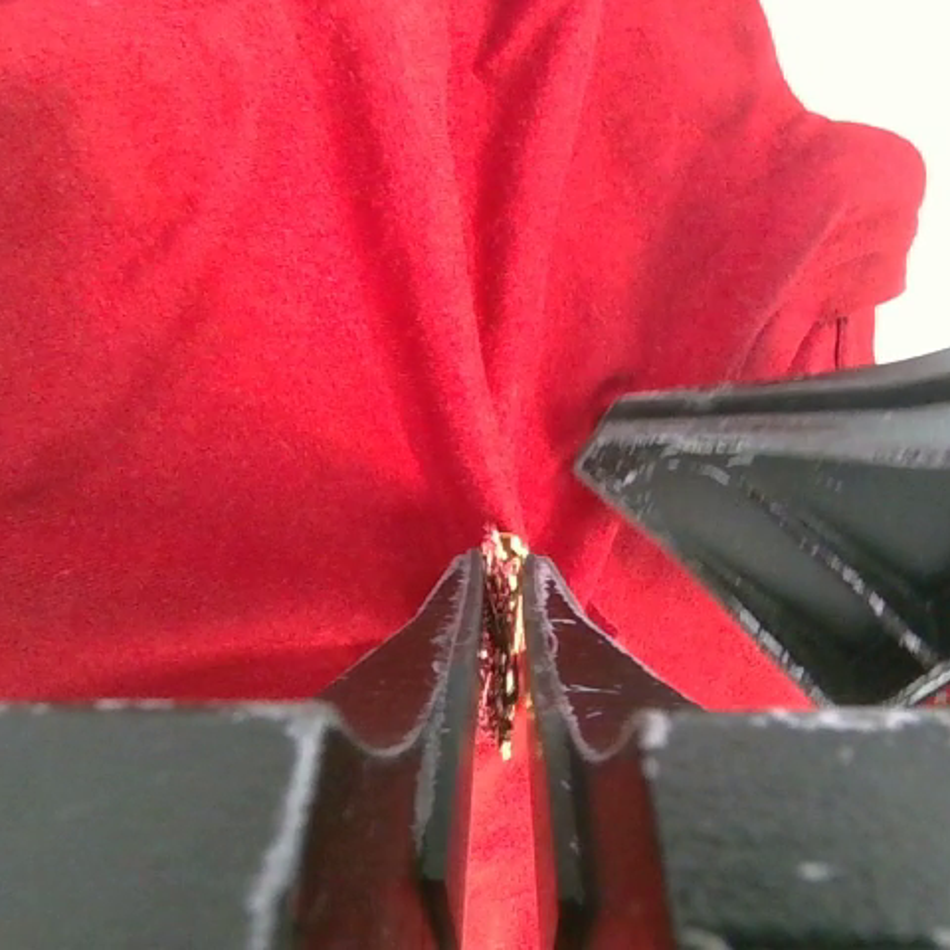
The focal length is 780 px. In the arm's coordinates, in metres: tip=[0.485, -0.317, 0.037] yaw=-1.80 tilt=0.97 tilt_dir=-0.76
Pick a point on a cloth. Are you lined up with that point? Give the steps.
Cloth: at (268, 297)
Going straight down, the gripper lands at: (499, 572)
Error right in the picture ~ -0.039 m
Error up in the picture ~ 0.052 m
Picture right, in the arm's axes = (cos(yaw), sin(yaw)) = (cos(-1.80), sin(-1.80)) = (-0.227, -0.974)
Picture up, in the arm's axes = (-sin(yaw), cos(yaw)) = (0.974, -0.227)
Move = error right * picture right + error up * picture up = -0.039 * (-0.227, -0.974) + 0.052 * (0.974, -0.227) = (0.060, 0.026) m
Goal = tip + move = (0.485, -0.317) + (0.060, 0.026) = (0.545, -0.291) m
Distance to move = sqrt(0.060**2 + 0.026**2) = 0.065 m
Lined up (within 0.02 m)? 0.065 >= 0.02, so no
